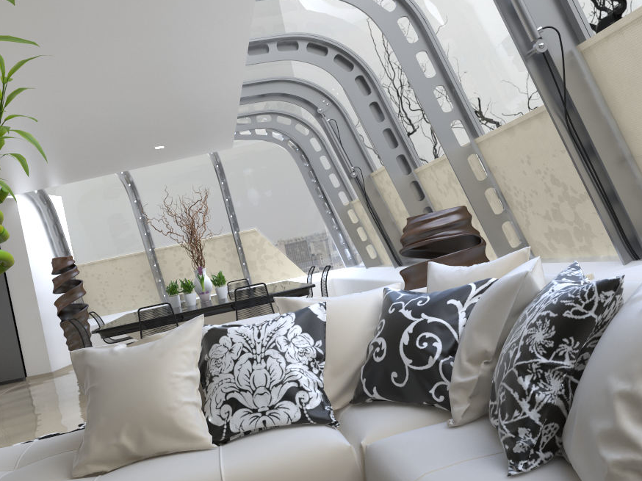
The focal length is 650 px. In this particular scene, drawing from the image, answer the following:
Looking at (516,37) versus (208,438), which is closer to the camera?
(208,438)

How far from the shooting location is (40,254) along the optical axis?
35.8 feet

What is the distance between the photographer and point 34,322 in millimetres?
10519

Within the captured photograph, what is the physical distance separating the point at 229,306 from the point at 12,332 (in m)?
5.18

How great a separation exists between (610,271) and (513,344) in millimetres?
2104

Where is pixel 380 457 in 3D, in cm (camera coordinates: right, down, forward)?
(19, 68, 204)

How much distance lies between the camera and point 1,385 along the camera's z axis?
418 inches

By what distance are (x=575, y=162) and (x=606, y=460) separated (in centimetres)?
257

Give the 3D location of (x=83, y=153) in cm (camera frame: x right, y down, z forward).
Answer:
(-298, -109, 825)

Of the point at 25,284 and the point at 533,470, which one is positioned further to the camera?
the point at 25,284

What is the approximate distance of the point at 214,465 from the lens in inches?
87.9

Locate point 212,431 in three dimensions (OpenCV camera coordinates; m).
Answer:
(-0.42, 0.74, 2.52)

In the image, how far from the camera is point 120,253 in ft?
38.3

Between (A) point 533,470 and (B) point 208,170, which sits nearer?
(A) point 533,470

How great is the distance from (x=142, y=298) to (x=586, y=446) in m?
11.1

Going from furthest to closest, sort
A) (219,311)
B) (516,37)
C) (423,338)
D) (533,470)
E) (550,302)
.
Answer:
(219,311)
(516,37)
(423,338)
(550,302)
(533,470)

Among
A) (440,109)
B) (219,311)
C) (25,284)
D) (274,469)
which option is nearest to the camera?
(274,469)

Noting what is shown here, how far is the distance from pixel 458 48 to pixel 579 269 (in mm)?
3111

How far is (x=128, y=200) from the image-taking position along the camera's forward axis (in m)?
11.4

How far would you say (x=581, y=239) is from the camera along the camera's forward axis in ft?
14.2

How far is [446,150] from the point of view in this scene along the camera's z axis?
5037 mm

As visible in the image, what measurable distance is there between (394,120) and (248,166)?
506 centimetres

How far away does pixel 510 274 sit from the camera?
2247 millimetres
